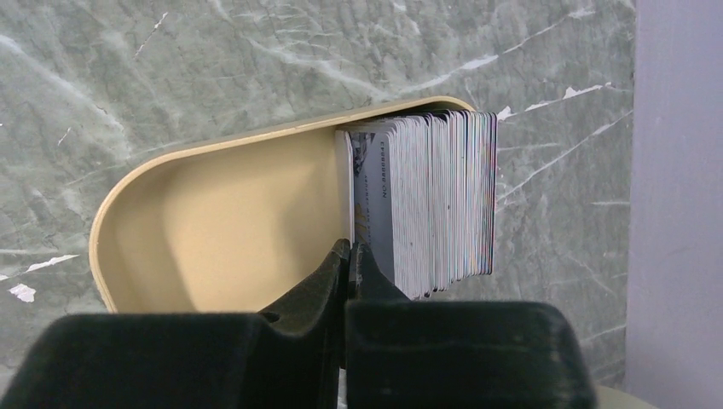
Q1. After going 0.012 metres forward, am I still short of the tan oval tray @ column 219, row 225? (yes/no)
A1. yes

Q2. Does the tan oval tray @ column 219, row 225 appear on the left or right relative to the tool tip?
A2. left

